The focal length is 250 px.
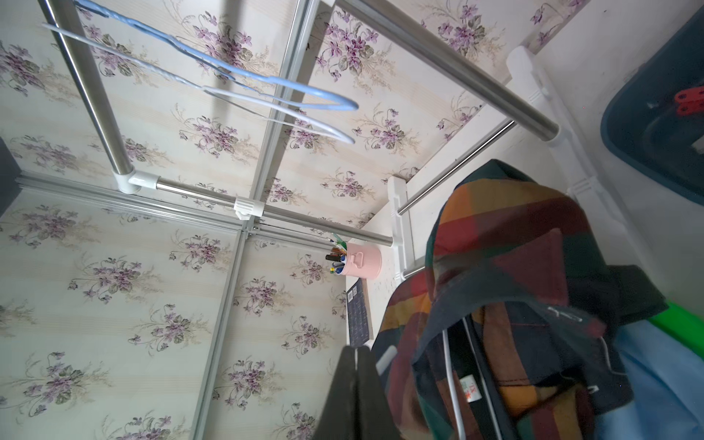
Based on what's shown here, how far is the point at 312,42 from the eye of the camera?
461 mm

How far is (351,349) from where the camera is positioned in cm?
9.0

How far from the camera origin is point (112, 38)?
45.0 cm

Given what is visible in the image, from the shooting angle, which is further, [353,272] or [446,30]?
[353,272]

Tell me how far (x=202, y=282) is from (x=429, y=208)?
702 mm

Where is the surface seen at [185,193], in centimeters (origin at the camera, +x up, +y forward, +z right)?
(3.9, 42.1, -28.9)

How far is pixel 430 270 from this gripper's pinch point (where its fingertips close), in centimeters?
17.7

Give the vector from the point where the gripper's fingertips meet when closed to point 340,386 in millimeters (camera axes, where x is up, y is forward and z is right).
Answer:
(5, -23, -5)

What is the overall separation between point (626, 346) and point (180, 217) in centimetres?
97.6

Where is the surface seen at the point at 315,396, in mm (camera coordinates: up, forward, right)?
(-516, 766, -120)

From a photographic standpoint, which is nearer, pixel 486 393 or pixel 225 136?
pixel 486 393

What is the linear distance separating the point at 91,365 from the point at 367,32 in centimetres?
91.8

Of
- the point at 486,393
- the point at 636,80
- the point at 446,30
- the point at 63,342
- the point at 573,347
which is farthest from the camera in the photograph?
the point at 63,342

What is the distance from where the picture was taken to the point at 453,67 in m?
0.248

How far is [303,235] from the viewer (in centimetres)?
95.1

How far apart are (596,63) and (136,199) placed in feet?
3.577

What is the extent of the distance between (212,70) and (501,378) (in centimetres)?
64.6

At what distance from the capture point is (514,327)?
224 mm

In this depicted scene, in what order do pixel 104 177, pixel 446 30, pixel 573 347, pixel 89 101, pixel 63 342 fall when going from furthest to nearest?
pixel 104 177
pixel 63 342
pixel 446 30
pixel 89 101
pixel 573 347

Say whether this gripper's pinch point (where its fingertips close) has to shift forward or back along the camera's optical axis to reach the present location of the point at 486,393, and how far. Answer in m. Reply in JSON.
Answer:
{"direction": "forward", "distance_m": 0.125}

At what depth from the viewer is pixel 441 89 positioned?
1.719 ft

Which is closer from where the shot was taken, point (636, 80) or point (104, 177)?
point (636, 80)

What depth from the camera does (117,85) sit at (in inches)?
20.16

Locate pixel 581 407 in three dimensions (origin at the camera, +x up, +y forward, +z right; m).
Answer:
(-0.135, 0.188, 0.174)

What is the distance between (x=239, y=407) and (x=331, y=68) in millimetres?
827

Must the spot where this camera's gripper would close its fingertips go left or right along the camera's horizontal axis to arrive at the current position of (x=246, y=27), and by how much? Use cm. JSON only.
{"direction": "left", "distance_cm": 19.5}

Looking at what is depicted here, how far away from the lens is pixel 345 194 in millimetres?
784
